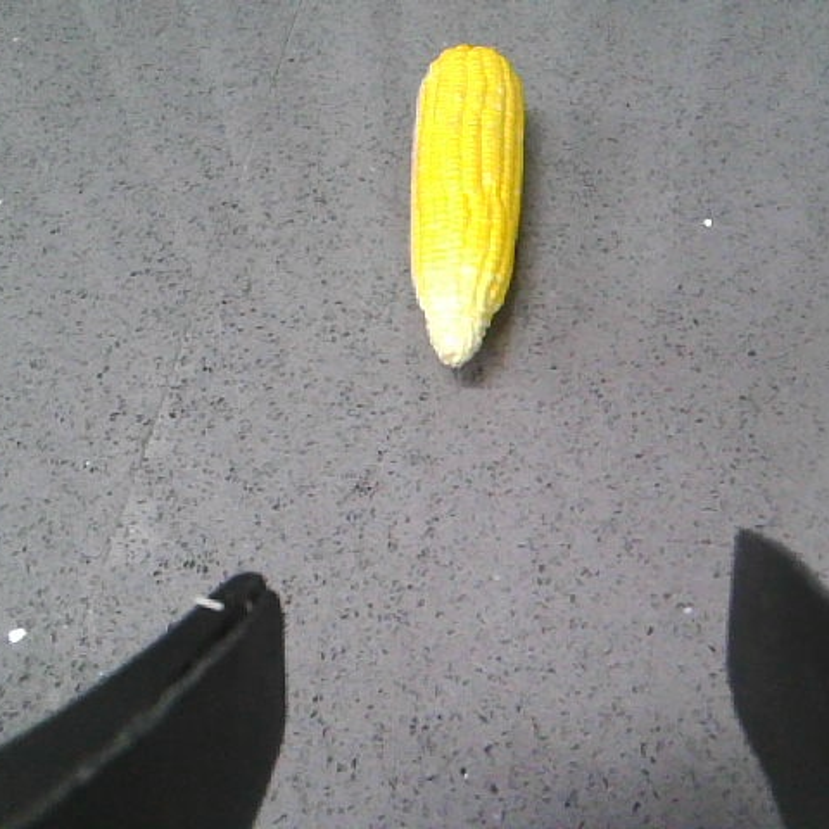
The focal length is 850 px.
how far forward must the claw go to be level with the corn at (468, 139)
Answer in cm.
28.5 cm
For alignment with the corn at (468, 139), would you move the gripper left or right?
left
